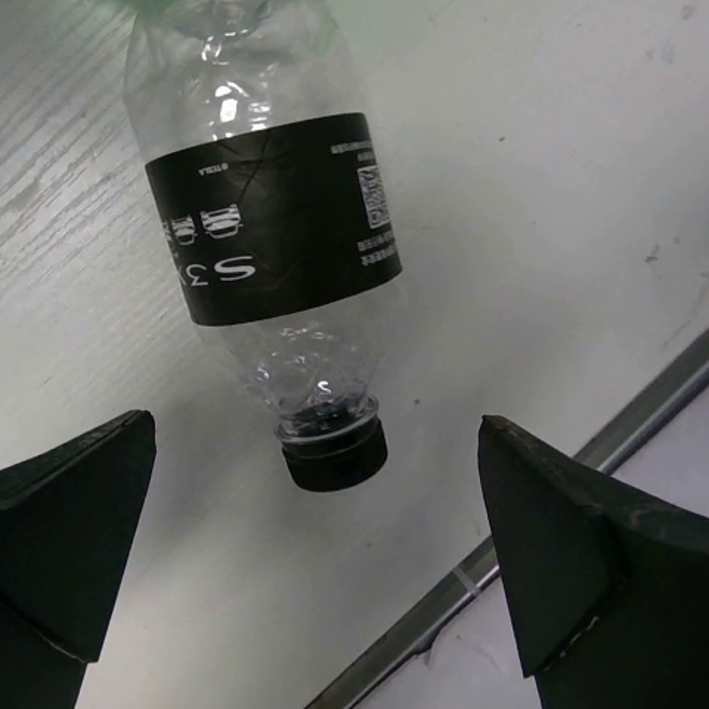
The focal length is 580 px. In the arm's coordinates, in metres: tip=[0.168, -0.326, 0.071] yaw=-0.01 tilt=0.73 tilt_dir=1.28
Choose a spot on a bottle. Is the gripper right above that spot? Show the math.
Bottle: pixel (245, 96)
Going straight down, the gripper lands at: (304, 411)
Gap right in the picture ≈ -0.016 m
Gap up in the picture ≈ 0.079 m
Picture right, in the arm's axes = (cos(yaw), sin(yaw)) = (cos(-0.01), sin(-0.01)) = (1.000, -0.010)
Picture up, in the arm's axes = (-sin(yaw), cos(yaw)) = (0.010, 1.000)
Move = gap right · picture right + gap up · picture up = -0.016 · (1.000, -0.010) + 0.079 · (0.010, 1.000) = (-0.015, 0.079) m
New position = tip + move = (0.168, -0.326) + (-0.015, 0.079) = (0.153, -0.247) m
Distance to move = √((-0.015)² + 0.079²) = 0.080 m
Lined up (within 0.02 m)? 0.080 ≥ 0.02, so no
